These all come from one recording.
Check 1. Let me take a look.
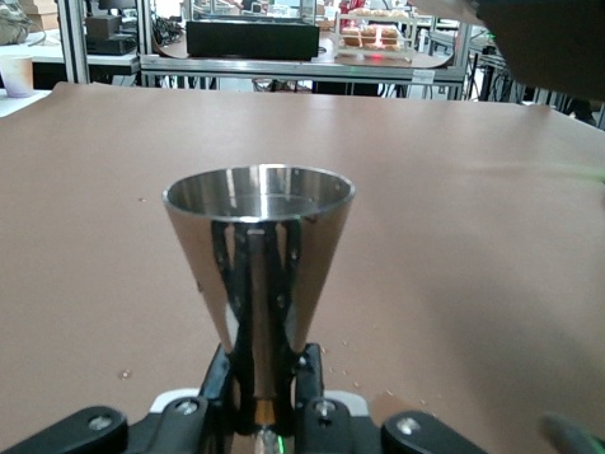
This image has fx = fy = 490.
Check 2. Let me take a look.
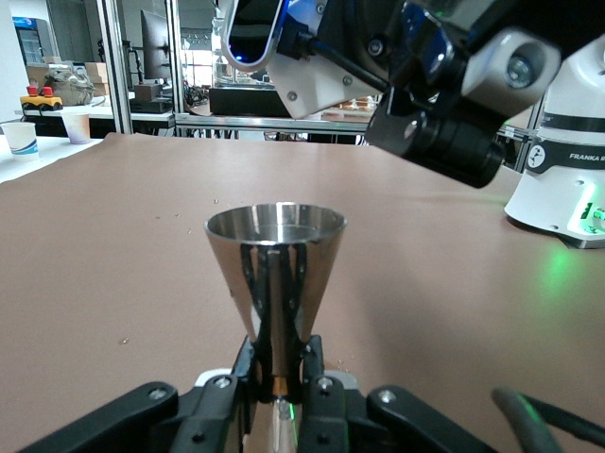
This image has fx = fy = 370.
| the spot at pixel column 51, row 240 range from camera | 495 mm |
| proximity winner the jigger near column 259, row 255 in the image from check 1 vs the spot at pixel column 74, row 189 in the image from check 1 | the jigger near column 259, row 255 in the image from check 1 |
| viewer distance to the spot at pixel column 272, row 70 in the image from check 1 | 1722 mm |
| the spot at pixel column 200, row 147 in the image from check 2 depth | 1083 mm |
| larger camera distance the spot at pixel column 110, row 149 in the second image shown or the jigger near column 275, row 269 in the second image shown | the spot at pixel column 110, row 149 in the second image shown |
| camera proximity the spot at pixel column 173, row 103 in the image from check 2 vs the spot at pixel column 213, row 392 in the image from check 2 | the spot at pixel column 213, row 392 in the image from check 2 |
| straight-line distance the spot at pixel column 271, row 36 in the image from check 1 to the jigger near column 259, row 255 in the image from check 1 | 1770 mm |
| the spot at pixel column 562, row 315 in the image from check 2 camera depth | 397 mm |
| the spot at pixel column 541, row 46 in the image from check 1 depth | 156 mm |
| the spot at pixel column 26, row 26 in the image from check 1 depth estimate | 1952 mm |
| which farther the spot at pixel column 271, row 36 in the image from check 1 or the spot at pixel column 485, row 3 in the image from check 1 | the spot at pixel column 271, row 36 in the image from check 1 |
